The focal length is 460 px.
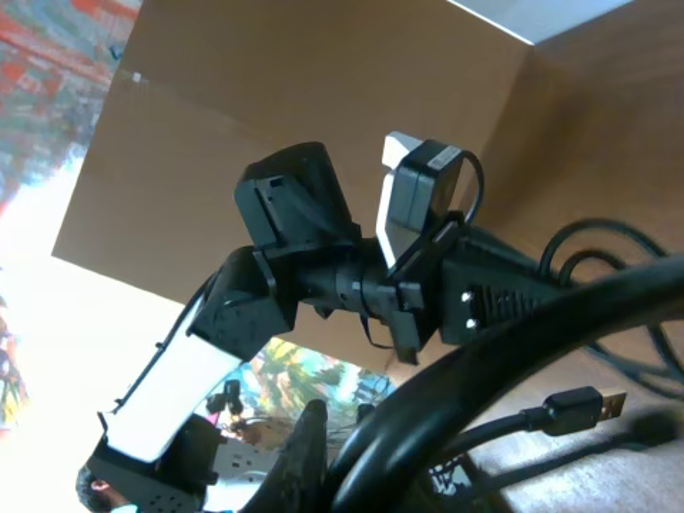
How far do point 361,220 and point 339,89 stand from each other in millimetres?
279

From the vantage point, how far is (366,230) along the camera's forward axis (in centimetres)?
103.1

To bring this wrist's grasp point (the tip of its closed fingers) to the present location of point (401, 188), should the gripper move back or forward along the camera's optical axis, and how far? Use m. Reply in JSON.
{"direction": "forward", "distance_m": 0.166}

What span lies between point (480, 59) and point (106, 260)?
2.953 ft

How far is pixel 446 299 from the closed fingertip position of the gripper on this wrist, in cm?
19.9

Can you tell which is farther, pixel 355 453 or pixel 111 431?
pixel 111 431

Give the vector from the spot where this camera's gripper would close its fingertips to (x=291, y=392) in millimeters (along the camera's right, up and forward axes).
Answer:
(-301, -776, 2667)

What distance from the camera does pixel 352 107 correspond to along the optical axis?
38.17 inches

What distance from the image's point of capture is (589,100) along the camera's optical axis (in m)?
0.72

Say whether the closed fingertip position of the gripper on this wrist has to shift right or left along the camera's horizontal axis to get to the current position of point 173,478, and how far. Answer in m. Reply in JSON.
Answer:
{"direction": "left", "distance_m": 0.167}

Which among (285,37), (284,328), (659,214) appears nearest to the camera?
(284,328)

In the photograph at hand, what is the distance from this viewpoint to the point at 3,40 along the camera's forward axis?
2.01m

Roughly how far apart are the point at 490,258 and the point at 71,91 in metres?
2.36

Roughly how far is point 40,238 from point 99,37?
3.153ft

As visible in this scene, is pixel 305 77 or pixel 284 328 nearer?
pixel 284 328

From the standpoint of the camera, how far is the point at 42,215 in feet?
7.08

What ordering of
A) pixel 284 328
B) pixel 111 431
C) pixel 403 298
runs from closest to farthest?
pixel 403 298 → pixel 284 328 → pixel 111 431

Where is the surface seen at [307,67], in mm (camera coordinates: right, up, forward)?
(-71, 384, 941)

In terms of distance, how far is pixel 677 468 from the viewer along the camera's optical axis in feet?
1.31

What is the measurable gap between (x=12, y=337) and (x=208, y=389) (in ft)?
7.77

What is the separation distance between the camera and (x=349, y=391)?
2.82m

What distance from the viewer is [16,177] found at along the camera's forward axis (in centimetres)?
211.5

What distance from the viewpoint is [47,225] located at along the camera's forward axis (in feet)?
7.11

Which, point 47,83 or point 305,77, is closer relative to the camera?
point 305,77

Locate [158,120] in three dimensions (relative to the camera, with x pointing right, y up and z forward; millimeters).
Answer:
(-365, 272, 925)

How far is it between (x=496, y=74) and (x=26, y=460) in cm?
275.2

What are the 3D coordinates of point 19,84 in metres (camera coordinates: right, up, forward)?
(-1.432, 0.763, 2.053)
